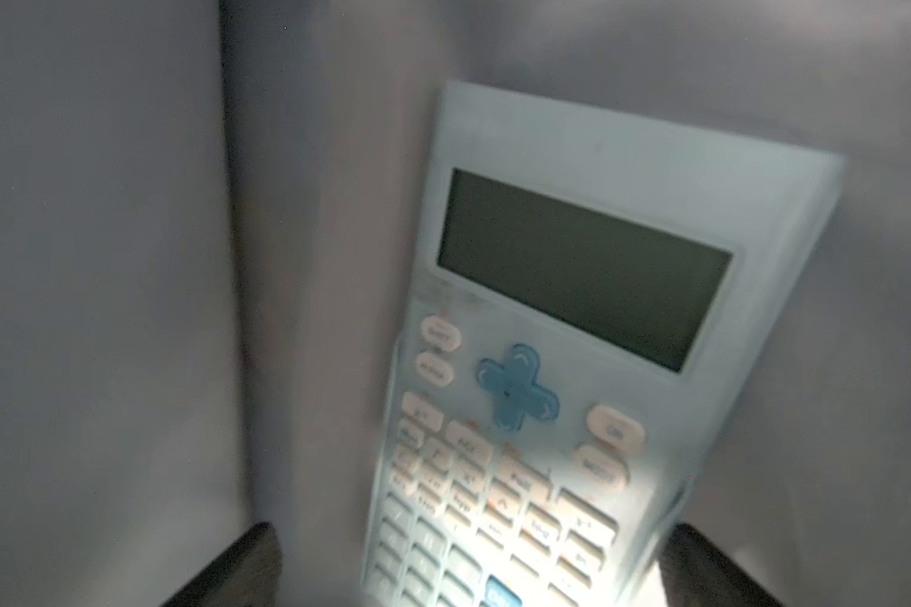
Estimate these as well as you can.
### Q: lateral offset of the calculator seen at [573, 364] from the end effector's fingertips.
right: 23 mm

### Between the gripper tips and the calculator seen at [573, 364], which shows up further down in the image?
the gripper tips

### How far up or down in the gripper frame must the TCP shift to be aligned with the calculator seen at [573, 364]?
up: 37 mm

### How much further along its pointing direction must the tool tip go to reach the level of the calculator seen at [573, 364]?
roughly 15 mm

